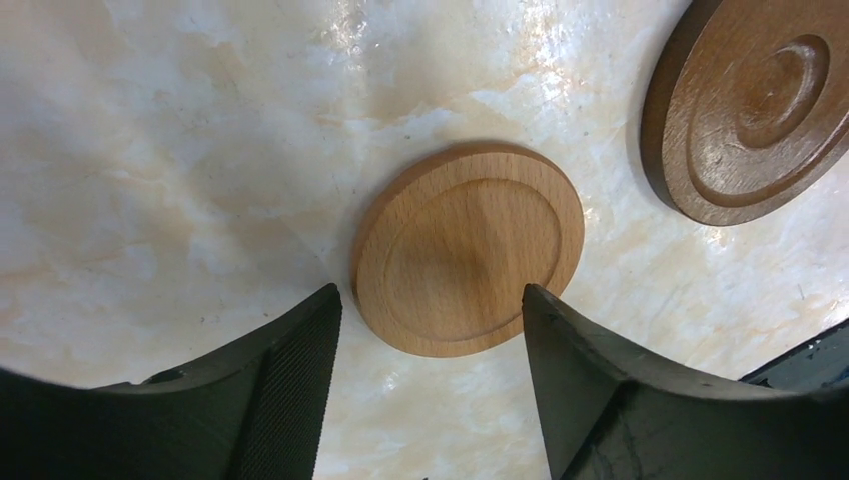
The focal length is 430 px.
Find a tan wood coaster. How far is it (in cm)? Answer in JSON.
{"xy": [470, 232], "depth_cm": 15.1}
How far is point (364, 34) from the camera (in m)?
0.115
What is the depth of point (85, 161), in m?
0.109
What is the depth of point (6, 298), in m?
0.121
